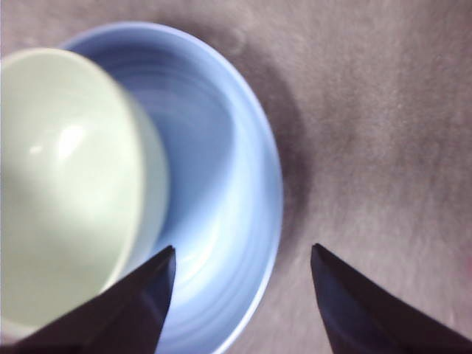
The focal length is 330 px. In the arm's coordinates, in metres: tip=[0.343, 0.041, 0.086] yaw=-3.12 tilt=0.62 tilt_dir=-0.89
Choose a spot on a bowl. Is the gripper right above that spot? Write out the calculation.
Bowl: at (85, 178)
Going straight down, the gripper lands at: (274, 246)
Error right in the picture ≈ -0.136 m
Error up in the picture ≈ 0.037 m
Picture right, in the arm's axes = (cos(yaw), sin(yaw)) = (cos(-3.12), sin(-3.12)) = (-1.000, -0.022)
Picture up, in the arm's axes = (-sin(yaw), cos(yaw)) = (0.022, -1.000)
Move = error right × picture right + error up × picture up = -0.136 × (-1.000, -0.022) + 0.037 × (0.022, -1.000) = (0.137, -0.034) m
Target = tip + move = (0.343, 0.041) + (0.137, -0.034) = (0.480, 0.007) m
Distance to move = √(0.137² + (-0.034)²) = 0.141 m
Lined up (within 0.02 m)? 0.141 ≥ 0.02, so no
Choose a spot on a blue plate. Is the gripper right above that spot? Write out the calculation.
Blue plate: at (223, 224)
Going straight down, the gripper lands at: (274, 246)
Error right in the picture ≈ -0.035 m
Error up in the picture ≈ 0.009 m
Picture right, in the arm's axes = (cos(yaw), sin(yaw)) = (cos(-3.12), sin(-3.12)) = (-1.000, -0.022)
Picture up, in the arm's axes = (-sin(yaw), cos(yaw)) = (0.022, -1.000)
Move = error right × picture right + error up × picture up = -0.035 × (-1.000, -0.022) + 0.009 × (0.022, -1.000) = (0.035, -0.008) m
Target = tip + move = (0.343, 0.041) + (0.035, -0.008) = (0.378, 0.033) m
Distance to move = √(0.035² + (-0.008)²) = 0.036 m
Lined up (within 0.02 m)? 0.036 ≥ 0.02, so no
